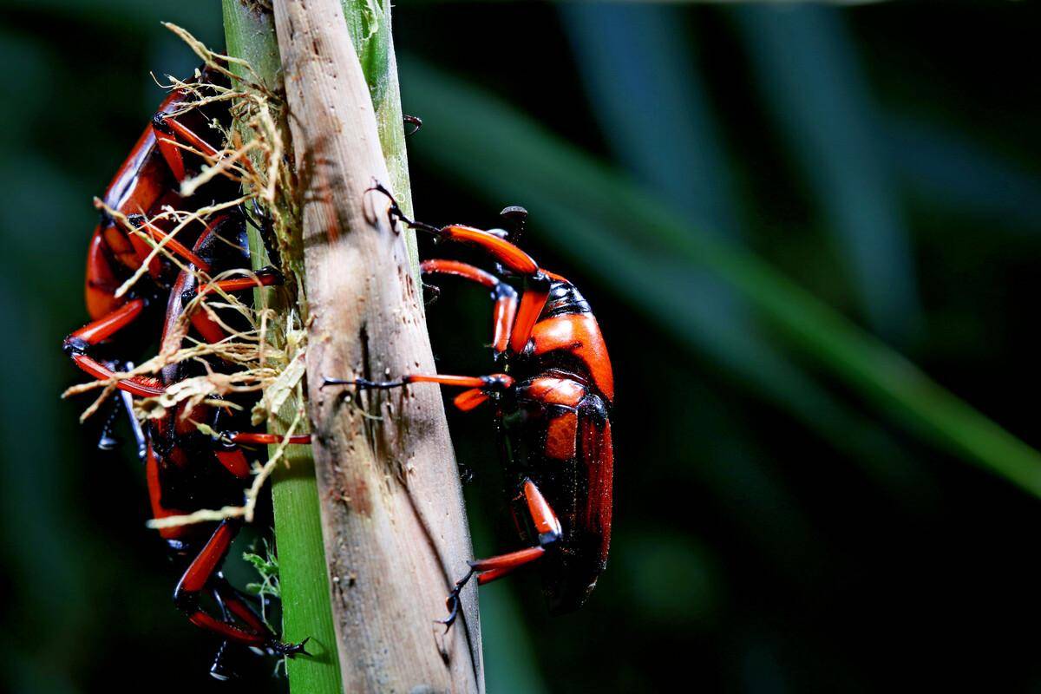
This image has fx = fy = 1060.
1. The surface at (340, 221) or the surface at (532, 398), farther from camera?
Seen from the camera, of the surface at (340, 221) and the surface at (532, 398) the further one is the surface at (532, 398).
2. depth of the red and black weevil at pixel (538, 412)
The red and black weevil at pixel (538, 412) has a depth from the camera of 3 inches.
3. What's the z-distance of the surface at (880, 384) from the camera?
The distance from the camera to the surface at (880, 384) is 4 inches.
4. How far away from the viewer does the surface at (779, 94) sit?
From where the picture was taken, the surface at (779, 94) is about 4 inches away.
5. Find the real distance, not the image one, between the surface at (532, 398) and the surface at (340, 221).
The surface at (532, 398) and the surface at (340, 221) are 1 inch apart.
